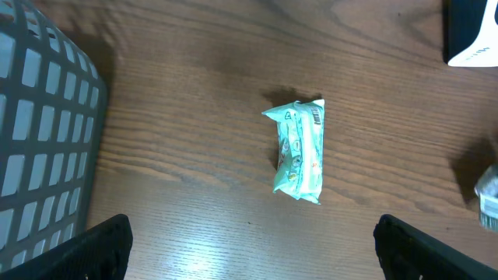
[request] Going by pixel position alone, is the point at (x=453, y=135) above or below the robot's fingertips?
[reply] Above.
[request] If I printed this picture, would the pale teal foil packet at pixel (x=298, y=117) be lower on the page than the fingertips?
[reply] Nope.
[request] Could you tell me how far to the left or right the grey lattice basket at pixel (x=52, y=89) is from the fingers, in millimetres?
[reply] Left 148 mm.
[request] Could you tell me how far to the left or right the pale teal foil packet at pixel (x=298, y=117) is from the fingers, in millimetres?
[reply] Right 53 mm.
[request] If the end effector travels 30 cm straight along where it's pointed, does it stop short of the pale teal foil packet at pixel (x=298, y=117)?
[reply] Nope.
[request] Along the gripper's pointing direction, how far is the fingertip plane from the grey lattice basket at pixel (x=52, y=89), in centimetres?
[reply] 11.5 cm.
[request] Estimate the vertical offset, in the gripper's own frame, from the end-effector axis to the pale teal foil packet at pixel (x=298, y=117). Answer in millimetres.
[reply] Down 29 mm.
